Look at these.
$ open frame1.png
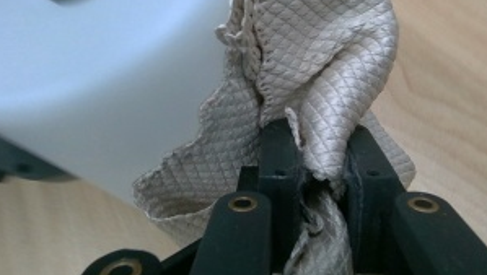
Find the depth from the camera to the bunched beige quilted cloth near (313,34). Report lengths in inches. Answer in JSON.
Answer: {"value_in": 3.6}
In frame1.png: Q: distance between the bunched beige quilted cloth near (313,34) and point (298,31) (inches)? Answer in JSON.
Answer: {"value_in": 0.2}
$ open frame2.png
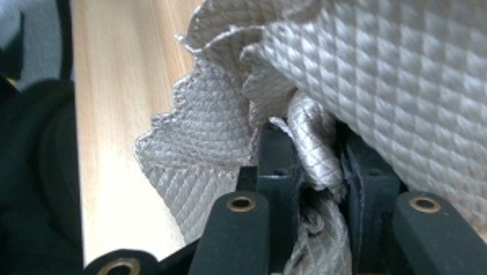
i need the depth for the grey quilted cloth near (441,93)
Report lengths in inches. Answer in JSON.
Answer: {"value_in": 2.7}
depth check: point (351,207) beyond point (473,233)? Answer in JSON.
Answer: {"value": true}
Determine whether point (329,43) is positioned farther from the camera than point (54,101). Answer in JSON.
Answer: {"value": false}
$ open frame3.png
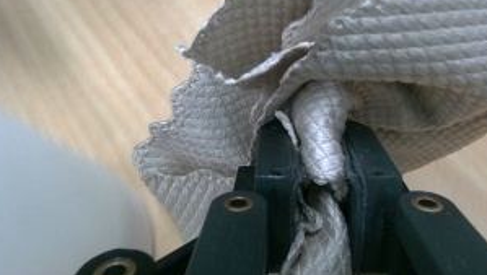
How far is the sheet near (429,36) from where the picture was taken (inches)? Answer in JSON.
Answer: {"value_in": 2.7}
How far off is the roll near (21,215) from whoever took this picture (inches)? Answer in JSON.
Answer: {"value_in": 7.4}
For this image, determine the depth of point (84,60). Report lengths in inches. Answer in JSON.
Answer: {"value_in": 8.8}
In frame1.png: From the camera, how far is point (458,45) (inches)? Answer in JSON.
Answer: {"value_in": 7.0}
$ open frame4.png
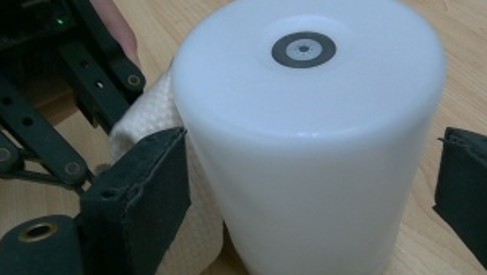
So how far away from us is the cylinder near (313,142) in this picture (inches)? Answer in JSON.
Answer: {"value_in": 3.4}
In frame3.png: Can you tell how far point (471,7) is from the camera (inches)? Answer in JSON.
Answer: {"value_in": 2.7}
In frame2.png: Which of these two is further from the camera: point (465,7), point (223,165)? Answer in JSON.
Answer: {"value": "point (223,165)"}
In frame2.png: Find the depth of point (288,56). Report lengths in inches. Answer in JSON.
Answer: {"value_in": 3.2}
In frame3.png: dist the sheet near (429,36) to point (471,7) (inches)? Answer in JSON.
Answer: {"value_in": 0.4}
